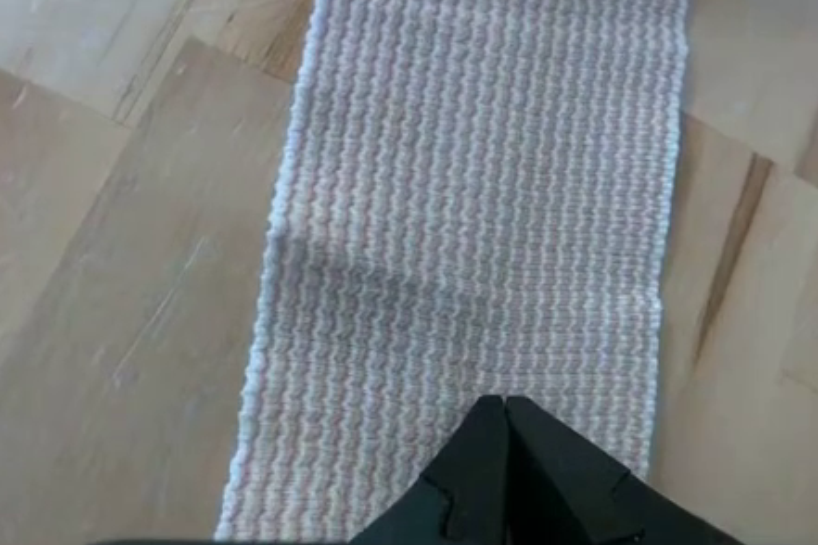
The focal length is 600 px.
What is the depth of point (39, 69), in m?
0.097
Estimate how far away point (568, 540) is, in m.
0.068
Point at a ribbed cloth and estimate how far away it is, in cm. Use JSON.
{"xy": [468, 223], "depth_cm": 10.6}
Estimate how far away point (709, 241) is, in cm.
11.7
